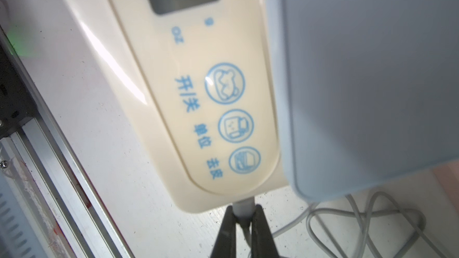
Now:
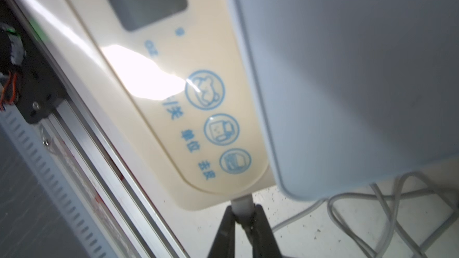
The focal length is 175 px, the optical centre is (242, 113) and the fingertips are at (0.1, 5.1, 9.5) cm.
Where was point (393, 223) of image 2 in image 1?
[365, 238]
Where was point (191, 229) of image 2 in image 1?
out of view
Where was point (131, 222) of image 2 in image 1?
[93, 256]
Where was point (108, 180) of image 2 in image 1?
[72, 208]
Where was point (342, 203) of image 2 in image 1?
[320, 219]
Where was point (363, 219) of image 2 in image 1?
[339, 234]
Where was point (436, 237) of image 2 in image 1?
[401, 256]
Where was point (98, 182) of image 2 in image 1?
[60, 210]
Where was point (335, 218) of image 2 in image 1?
[313, 233]
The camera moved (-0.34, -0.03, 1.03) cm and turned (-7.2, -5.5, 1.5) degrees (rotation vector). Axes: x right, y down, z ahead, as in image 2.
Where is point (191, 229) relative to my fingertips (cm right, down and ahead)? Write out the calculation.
Match in image 1: out of view, so can't triangulate
Depth by eye ≈ 23.4 cm
Right of the camera ≈ -6.8 cm
Down from the camera ≈ 14.5 cm
Offset = (right, down, depth) − fingertips = (-6.8, 14.5, 23.4) − (0.1, 5.1, 9.5) = (-6.9, 9.4, 13.9) cm
Is that point where the fingertips would close? no
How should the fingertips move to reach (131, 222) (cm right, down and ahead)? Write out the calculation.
Match in image 1: (93, 256)
Lens distortion: small
Corrected for the turn = (93, 256) rotated by (7.2, 5.5, -1.5) degrees = (133, 218)
Disparity in y = 218 − 222 = -4 px, too small to triangulate
Depth by eye ≈ 24.8 cm
Right of the camera ≈ -15.8 cm
Down from the camera ≈ 14.4 cm
Offset = (right, down, depth) − fingertips = (-15.8, 14.4, 24.8) − (0.1, 5.1, 9.5) = (-15.9, 9.3, 15.3) cm
Is that point where the fingertips would close? no
